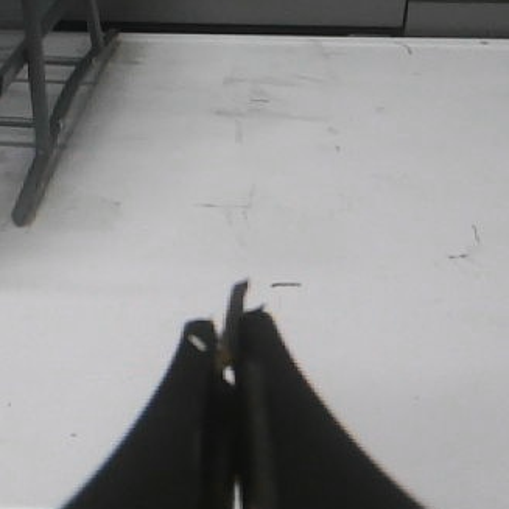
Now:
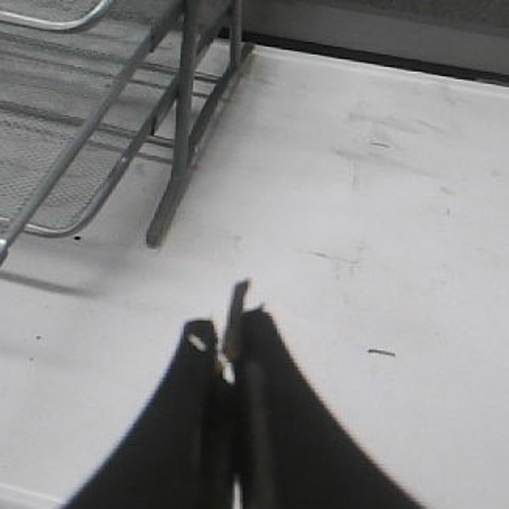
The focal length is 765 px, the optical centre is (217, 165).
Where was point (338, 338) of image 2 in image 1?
[237, 280]
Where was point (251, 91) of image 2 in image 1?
[119, 72]
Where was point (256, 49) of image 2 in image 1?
[120, 35]
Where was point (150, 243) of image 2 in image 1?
[17, 223]
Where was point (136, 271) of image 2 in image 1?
[2, 252]
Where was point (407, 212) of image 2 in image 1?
[295, 155]
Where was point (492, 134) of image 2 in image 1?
[371, 77]
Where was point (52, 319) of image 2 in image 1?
out of view
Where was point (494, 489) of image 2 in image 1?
[425, 394]
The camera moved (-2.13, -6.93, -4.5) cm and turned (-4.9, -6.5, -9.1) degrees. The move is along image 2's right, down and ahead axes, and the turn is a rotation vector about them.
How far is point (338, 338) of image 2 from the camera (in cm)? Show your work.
In image 1: (237, 280)
Lens distortion: small
Corrected for the turn = (237, 280) rotated by (4.9, 6.5, 9.1) degrees = (310, 223)
Parallax in y = 223 - 338 = -115 px
Pixels from centre = 223 - 165 = 58 px
Depth = (focal length · move down - pixels from centre · move ahead) / parallax = (765 · (-6.93) - 58 · (-4.5)) / (-115) = (-5301.45 - (-261)) / (-115) = -5040.45 / (-115) = 43.8 cm
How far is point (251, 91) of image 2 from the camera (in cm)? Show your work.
In image 1: (119, 72)
Lens distortion: small
Corrected for the turn = (119, 72) rotated by (4.9, 6.5, 9.1) degrees = (226, -2)
Parallax in y = -2 - 91 = -93 px
Pixels from centre = -2 - 165 = -167 px
Depth = (focal length · move down - pixels from centre · move ahead) / parallax = (765 · (-6.93) - (-167) · (-4.5)) / (-93) = (-5301.45 - 751.5) / (-93) = -6052.95 / (-93) = 65.1 cm
